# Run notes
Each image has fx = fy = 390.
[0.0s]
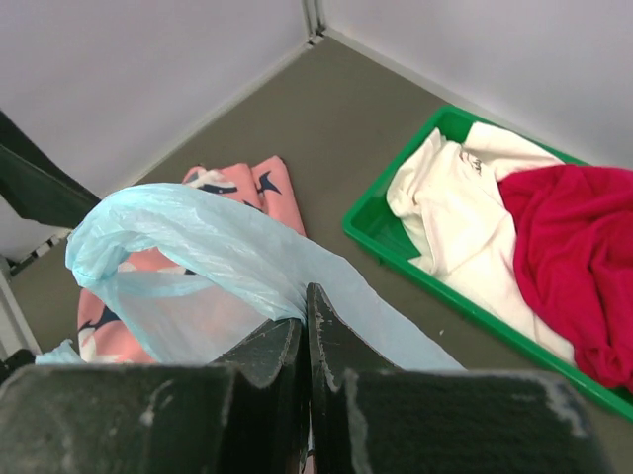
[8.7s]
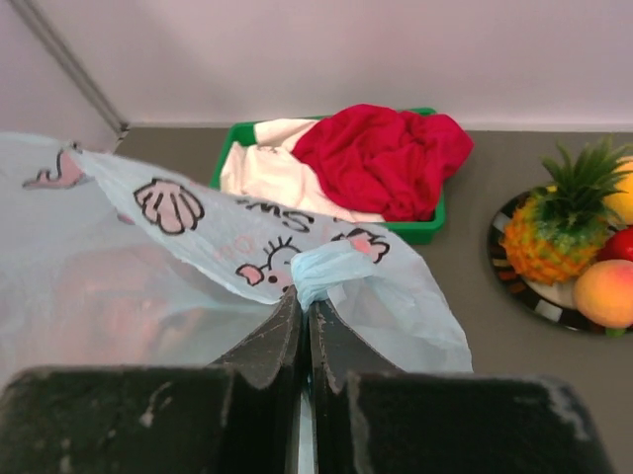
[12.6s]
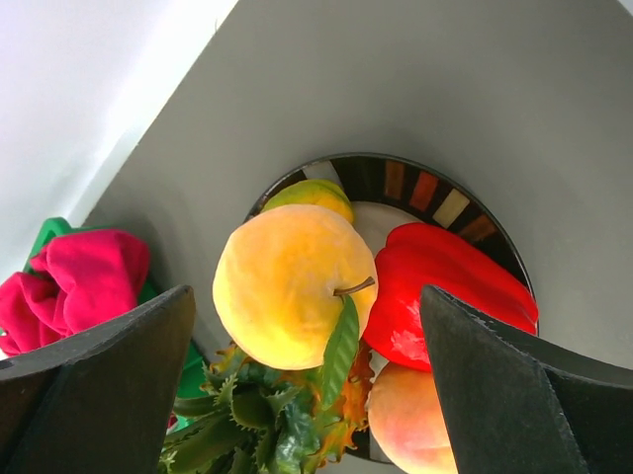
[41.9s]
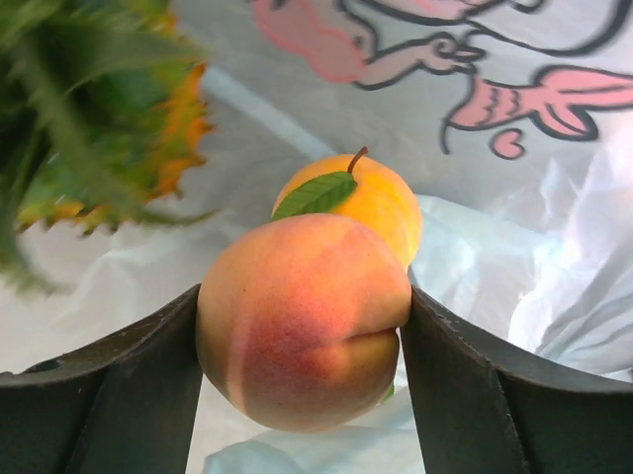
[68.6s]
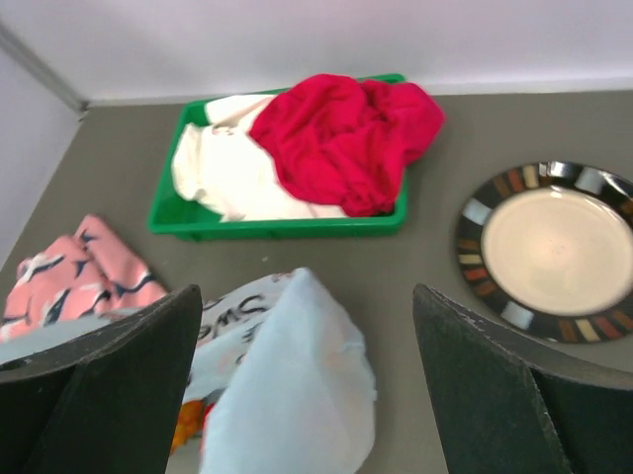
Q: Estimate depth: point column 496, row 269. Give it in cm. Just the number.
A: 45.4
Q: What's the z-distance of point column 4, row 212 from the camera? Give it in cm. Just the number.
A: 76.4
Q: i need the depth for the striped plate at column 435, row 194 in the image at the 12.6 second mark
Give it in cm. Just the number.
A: 23.2
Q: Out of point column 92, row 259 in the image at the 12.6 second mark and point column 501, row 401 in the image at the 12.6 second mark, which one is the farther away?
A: point column 92, row 259 in the image at the 12.6 second mark
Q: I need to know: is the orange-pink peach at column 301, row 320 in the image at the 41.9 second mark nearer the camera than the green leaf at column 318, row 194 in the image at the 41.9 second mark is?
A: Yes.
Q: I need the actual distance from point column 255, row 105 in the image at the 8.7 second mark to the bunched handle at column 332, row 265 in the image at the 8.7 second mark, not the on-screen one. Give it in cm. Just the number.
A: 72.9
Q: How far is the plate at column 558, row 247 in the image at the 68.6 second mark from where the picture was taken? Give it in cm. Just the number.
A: 44.8
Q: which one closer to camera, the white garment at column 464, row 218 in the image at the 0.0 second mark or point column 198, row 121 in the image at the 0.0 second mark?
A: white garment at column 464, row 218 in the image at the 0.0 second mark
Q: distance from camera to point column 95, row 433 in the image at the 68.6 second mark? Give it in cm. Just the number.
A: 7.6
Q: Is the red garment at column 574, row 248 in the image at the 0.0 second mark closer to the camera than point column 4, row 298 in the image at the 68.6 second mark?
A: Yes.
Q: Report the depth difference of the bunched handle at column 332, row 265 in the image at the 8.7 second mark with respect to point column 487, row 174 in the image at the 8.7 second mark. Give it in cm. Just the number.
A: -48.4
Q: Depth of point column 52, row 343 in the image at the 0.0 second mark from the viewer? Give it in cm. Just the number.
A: 53.9
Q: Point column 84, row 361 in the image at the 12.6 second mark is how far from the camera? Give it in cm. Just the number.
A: 7.8
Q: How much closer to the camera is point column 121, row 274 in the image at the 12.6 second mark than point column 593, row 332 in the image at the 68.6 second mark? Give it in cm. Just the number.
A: 6.7
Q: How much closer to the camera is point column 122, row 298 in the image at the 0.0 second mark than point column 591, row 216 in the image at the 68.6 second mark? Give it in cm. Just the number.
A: 29.1
